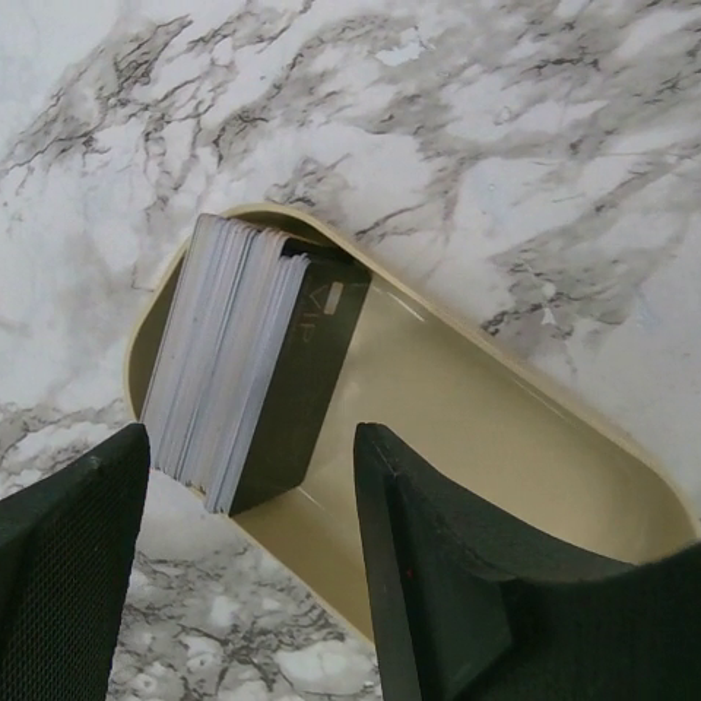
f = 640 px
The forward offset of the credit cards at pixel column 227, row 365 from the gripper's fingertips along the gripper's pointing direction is 4 centimeters.
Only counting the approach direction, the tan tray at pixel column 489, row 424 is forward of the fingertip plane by 4 centimeters.
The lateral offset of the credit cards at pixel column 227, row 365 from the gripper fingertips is 1 centimeter to the left.
